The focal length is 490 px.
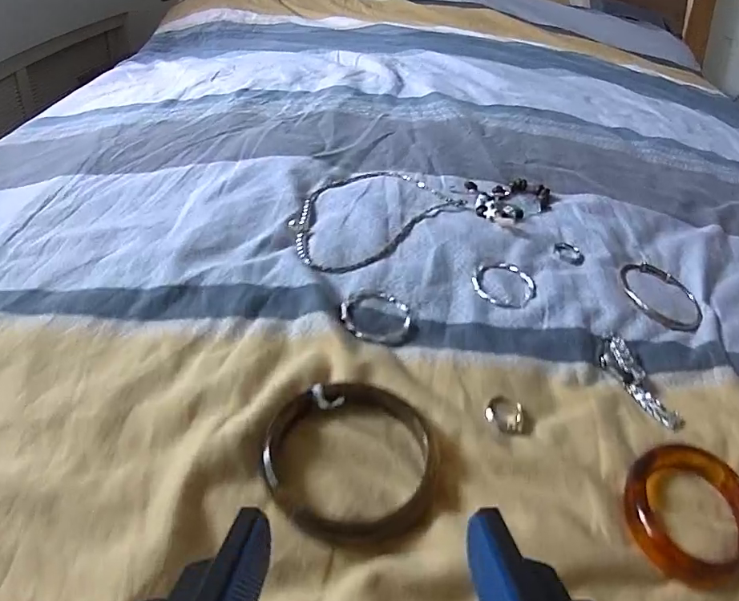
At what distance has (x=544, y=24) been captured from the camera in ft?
4.141

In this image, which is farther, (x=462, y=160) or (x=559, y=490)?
(x=462, y=160)

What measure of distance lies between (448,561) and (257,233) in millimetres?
244

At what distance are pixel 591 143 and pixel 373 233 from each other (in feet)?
1.175

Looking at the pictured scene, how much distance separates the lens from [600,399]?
0.759 ft

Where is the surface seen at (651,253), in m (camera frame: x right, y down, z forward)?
(0.224, -0.046, 0.348)

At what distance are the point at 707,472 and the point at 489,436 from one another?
117 millimetres

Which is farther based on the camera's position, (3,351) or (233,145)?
(233,145)

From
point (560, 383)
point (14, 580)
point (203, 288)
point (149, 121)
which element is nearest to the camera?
point (14, 580)

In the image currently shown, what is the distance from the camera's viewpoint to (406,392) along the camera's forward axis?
0.225m

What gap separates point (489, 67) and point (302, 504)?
0.840 m

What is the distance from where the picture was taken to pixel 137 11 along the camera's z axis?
5.450 ft

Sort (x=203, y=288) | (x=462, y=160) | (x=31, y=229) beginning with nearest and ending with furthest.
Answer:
(x=203, y=288) < (x=31, y=229) < (x=462, y=160)

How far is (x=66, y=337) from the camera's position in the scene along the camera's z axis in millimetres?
252

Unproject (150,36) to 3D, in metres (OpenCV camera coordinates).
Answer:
(-0.912, -1.172, 1.744)

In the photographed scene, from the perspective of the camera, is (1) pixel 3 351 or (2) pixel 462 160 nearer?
(1) pixel 3 351

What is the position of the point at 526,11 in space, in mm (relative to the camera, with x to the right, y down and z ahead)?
(471, -916, 1282)

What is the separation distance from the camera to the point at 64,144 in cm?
51.7

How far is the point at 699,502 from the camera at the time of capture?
179 mm

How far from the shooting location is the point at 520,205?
384 millimetres

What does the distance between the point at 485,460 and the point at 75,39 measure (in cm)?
197.1

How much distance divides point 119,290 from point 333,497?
7.69 inches

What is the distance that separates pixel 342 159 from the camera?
1.417 ft
